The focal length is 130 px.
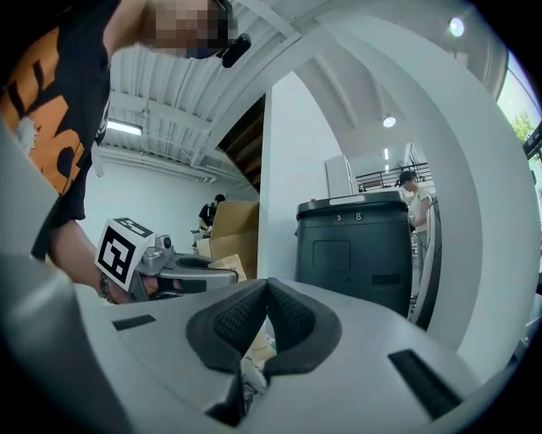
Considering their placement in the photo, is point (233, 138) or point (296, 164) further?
point (233, 138)

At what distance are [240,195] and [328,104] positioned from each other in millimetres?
4448

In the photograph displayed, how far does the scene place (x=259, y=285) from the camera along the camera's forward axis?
0.10 m

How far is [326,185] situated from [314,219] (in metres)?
1.14

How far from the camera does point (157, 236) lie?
0.15 metres

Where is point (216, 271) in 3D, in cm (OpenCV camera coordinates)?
(-7.4, 8.0, 16.0)

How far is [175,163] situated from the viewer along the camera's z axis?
100.39 inches

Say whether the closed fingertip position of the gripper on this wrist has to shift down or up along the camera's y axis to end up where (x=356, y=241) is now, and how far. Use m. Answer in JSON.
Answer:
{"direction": "down", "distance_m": 0.055}

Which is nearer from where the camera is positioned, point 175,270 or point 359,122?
point 175,270

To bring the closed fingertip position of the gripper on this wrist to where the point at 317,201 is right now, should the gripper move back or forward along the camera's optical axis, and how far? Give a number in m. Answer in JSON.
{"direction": "forward", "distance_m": 0.406}

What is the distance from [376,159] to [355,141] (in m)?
1.32

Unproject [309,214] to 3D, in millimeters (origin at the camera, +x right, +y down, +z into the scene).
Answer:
(189, 6, 592)

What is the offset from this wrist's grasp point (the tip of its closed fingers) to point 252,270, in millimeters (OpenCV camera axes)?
(-120, 377, 798)

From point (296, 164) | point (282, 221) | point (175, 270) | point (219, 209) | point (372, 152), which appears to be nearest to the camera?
point (175, 270)

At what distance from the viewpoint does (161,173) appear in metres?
2.51

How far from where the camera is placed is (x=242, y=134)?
1.78 metres

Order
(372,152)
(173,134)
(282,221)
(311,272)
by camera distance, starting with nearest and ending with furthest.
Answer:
(311,272)
(282,221)
(173,134)
(372,152)

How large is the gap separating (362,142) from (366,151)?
0.41 m

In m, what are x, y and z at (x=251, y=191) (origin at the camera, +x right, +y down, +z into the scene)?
(-0.630, -0.726, 4.232)

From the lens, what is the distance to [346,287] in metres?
0.42

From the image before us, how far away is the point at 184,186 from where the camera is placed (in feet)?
9.43

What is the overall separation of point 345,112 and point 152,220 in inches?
270.71

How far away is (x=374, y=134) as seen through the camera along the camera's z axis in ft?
13.38

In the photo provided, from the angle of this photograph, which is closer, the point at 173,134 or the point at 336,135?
the point at 173,134

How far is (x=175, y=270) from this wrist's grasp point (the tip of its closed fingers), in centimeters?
12.0

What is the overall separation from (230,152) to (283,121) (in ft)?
5.02

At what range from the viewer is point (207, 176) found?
294.1 centimetres
